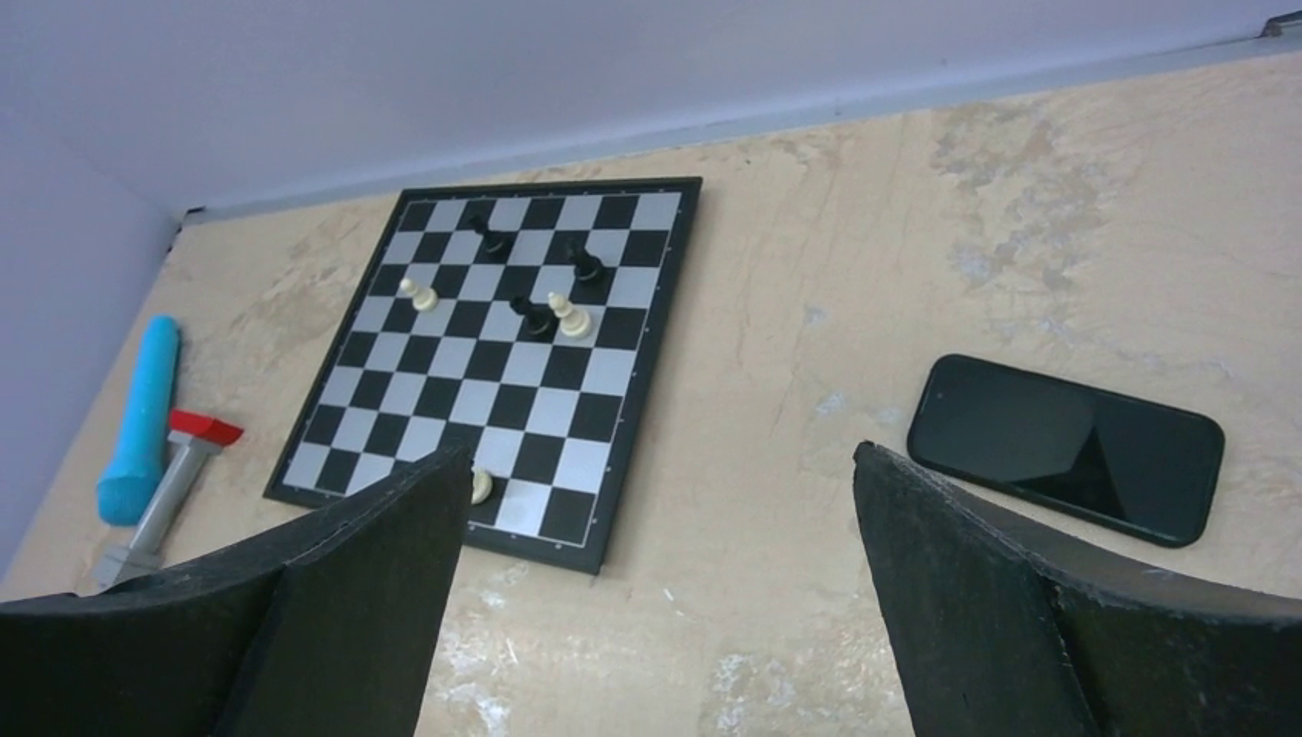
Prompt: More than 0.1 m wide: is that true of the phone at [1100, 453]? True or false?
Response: False.

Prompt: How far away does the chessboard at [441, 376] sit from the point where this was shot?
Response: 0.534 m.

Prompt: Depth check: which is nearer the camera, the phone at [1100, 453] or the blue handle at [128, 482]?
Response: The phone.

